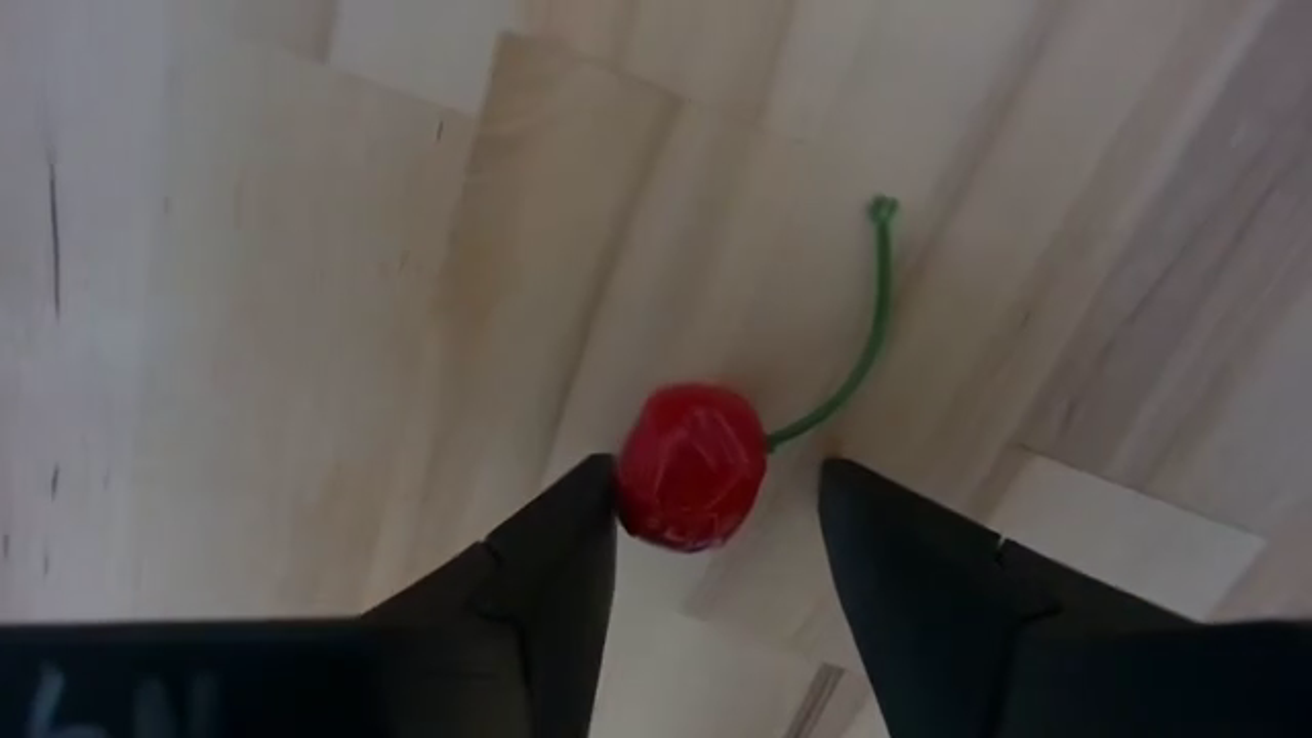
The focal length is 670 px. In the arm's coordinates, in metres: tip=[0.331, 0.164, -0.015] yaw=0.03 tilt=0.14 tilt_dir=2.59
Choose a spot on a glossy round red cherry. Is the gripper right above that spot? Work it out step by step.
Glossy round red cherry: pixel (693, 462)
Where the gripper would land: (722, 491)
Error right in the picture ~ -0.003 m
Error up in the picture ~ 0.013 m
Picture right, in the arm's axes = (cos(yaw), sin(yaw)) = (cos(0.03), sin(0.03)) = (1.000, 0.030)
Picture up, in the arm's axes = (-sin(yaw), cos(yaw)) = (-0.030, 1.000)
Move = error right * picture right + error up * picture up = -0.003 * (1.000, 0.030) + 0.013 * (-0.030, 1.000) = (-0.003, 0.013) m
New position = tip + move = (0.331, 0.164) + (-0.003, 0.013) = (0.328, 0.177) m
Length of the move = sqrt((-0.003)**2 + 0.013**2) = 0.013 m
Lined up (within 0.02 m)? 0.013 < 0.02, so yes
